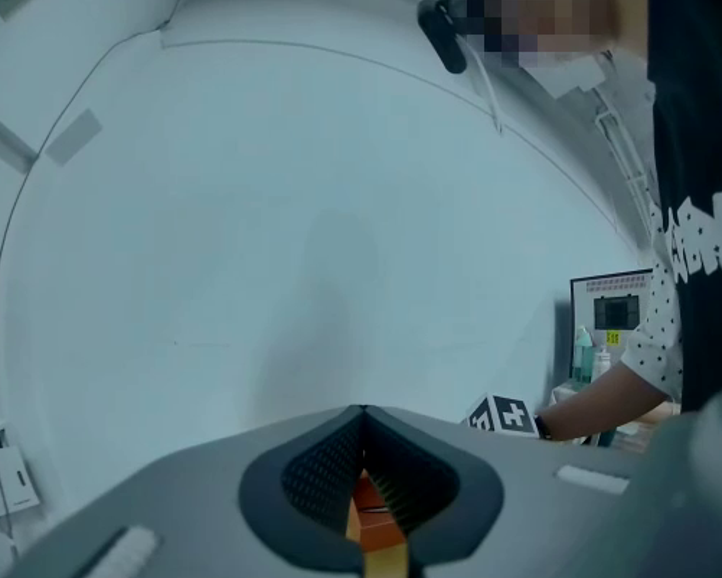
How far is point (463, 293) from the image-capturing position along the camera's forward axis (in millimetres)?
661

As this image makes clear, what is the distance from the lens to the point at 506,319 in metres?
0.718

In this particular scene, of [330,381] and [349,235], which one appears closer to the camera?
[330,381]

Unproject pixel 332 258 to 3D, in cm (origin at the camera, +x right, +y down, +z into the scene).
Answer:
(-7.3, -7.7, 54.6)

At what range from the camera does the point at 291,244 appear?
20.45 inches

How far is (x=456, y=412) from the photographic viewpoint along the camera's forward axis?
1.978ft

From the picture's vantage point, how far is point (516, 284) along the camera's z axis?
75.9 cm

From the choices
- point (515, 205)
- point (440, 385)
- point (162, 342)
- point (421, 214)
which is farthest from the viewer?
point (515, 205)

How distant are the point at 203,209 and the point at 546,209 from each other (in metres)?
1.499

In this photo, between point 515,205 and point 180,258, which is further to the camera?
point 515,205

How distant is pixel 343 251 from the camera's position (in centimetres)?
55.7

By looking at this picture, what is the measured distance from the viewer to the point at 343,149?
23.51 inches

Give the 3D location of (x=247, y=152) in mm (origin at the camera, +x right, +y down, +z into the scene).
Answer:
(-313, -381, 508)

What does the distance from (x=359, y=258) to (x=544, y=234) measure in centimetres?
99.5

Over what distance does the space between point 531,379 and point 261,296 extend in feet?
3.462

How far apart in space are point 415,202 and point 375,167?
164 mm

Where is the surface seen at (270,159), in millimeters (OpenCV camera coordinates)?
(-248, -359, 526)

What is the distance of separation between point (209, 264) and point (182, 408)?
35.6 centimetres

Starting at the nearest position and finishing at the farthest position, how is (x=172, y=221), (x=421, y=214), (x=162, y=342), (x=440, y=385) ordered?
(x=162, y=342)
(x=172, y=221)
(x=440, y=385)
(x=421, y=214)

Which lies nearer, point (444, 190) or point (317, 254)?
point (317, 254)

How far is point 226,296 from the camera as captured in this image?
0.459 metres

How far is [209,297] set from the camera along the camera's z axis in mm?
445

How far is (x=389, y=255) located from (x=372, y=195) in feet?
0.611
